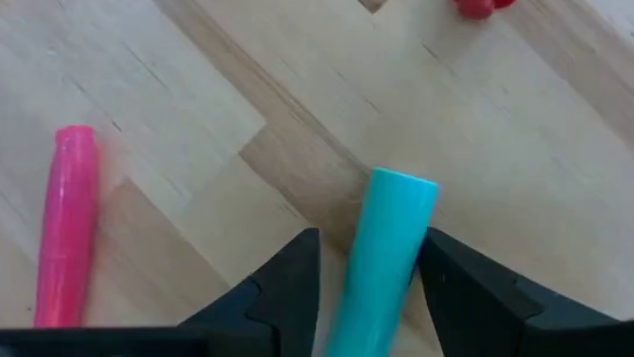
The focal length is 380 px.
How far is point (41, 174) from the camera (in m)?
0.124
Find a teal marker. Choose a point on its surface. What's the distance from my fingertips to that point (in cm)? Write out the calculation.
Where the fingertips would meet: pixel (378, 246), depth ≈ 10.9 cm
Teal marker: pixel (381, 266), depth ≈ 9.8 cm
Forward = object depth - fingertip depth = 9.8 - 10.9 = -1.1 cm
Right of the fingertips ≈ 0.0 cm
Down from the fingertips ≈ 0.3 cm
Total distance = √(forward² + right² + down²) = √((-1.1)² + 0.0² + 0.3²) = 1.1 cm
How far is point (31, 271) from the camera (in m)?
0.126
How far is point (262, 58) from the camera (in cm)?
11.6
